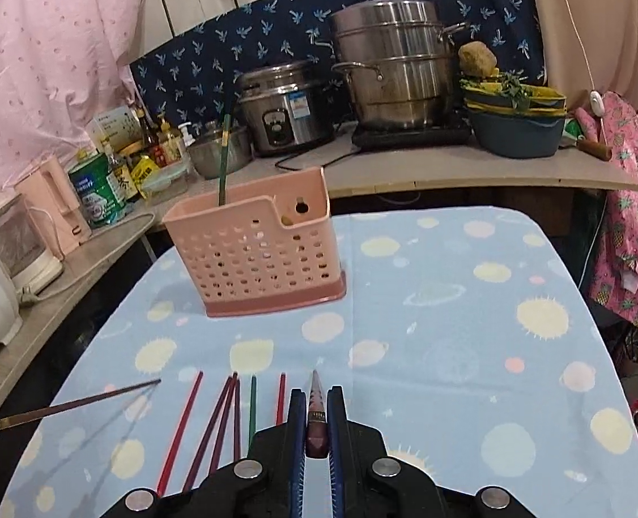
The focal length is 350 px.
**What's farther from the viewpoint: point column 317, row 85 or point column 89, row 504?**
Point column 317, row 85.

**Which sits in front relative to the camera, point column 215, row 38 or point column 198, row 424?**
Point column 198, row 424.

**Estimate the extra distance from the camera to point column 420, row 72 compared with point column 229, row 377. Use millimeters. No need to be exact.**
Approx. 344 mm.

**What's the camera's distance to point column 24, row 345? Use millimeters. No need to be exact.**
Approx. 412 mm.

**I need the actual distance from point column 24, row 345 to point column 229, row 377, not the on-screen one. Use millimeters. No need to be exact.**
Approx. 397 mm.

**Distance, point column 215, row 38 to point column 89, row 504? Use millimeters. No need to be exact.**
Approx. 1309 mm.

